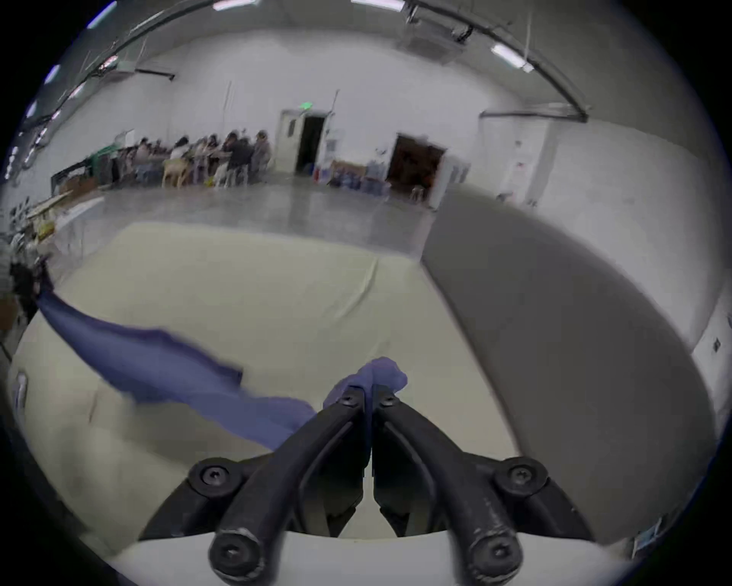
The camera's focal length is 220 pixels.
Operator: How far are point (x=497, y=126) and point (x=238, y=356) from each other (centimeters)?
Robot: It comes to 861.3 centimeters.
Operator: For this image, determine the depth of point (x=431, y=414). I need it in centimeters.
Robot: Around 46.4 centimeters.
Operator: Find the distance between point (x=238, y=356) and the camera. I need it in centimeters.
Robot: Maybe 46.5 centimeters.
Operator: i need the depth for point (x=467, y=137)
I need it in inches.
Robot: Close to 206.3 inches.
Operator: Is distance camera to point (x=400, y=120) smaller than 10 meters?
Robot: yes
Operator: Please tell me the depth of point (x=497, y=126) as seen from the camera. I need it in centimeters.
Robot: Roughly 489.8 centimeters.
